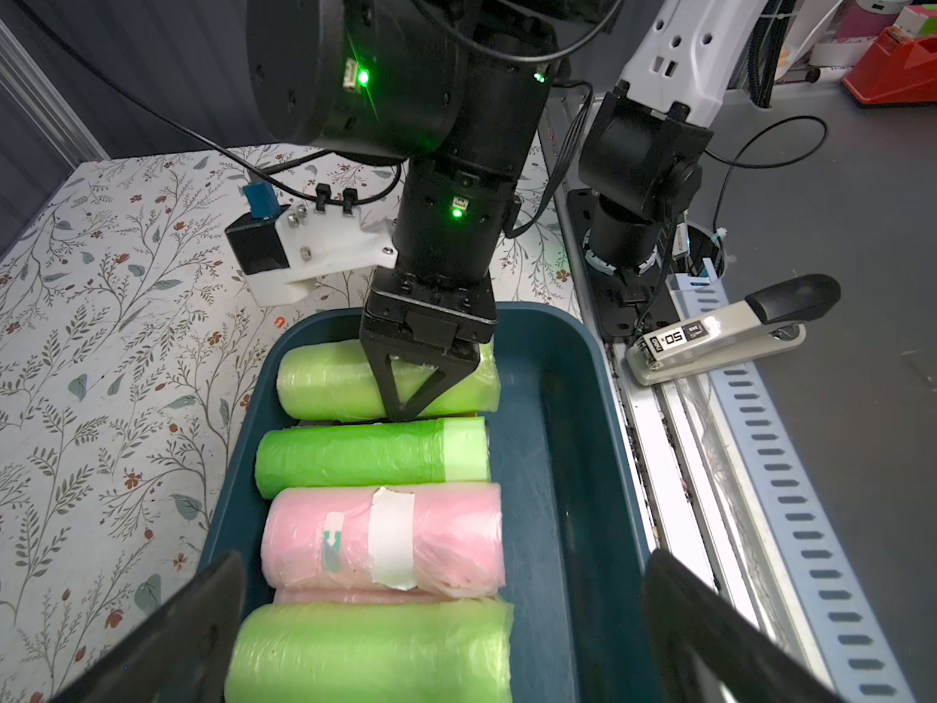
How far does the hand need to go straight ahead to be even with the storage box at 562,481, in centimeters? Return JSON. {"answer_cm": 16.2}
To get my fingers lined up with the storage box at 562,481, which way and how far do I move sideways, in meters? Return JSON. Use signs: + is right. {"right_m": 0.091}
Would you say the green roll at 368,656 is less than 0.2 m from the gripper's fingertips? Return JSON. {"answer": true}
